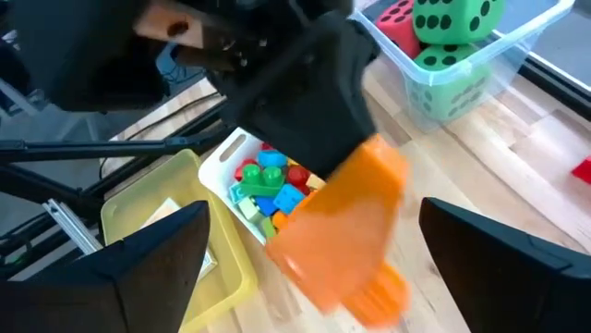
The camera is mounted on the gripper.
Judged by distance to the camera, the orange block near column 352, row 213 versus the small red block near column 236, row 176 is closer.
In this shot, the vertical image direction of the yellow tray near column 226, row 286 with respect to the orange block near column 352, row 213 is down.
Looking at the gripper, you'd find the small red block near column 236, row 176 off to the left in this shot.
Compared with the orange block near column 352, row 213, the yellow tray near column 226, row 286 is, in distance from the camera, farther.
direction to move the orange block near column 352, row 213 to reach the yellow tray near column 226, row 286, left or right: left
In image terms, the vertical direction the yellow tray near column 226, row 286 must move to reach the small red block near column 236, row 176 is up.
